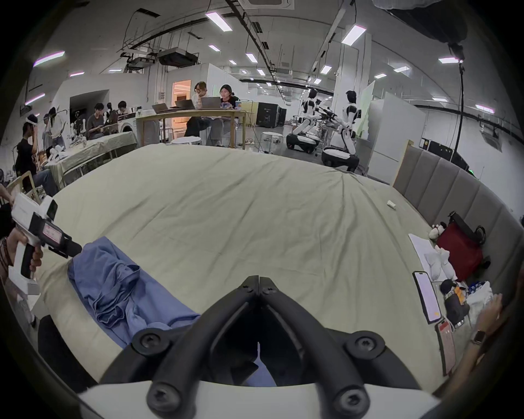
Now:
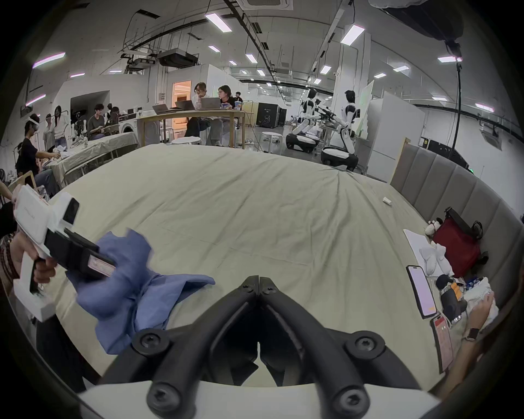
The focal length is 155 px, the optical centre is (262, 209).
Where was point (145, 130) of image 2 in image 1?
[144, 130]
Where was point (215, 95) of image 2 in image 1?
[216, 94]
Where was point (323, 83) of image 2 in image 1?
[323, 83]
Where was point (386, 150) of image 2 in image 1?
[387, 151]
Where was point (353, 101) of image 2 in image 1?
[354, 101]
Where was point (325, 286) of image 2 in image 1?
[336, 296]
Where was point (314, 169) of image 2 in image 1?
[317, 171]
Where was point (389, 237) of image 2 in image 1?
[395, 242]
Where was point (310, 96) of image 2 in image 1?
[311, 96]
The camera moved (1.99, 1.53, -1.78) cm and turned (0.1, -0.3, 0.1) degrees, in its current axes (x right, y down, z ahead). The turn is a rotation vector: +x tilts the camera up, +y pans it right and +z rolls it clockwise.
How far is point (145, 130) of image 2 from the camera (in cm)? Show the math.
Match in image 1: (144, 130)
Lens distortion: too large to triangulate
Depth ≈ 183.3 cm
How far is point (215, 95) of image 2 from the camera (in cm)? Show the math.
Match in image 1: (216, 94)
Lens distortion: too large to triangulate
Depth ≈ 577.6 cm
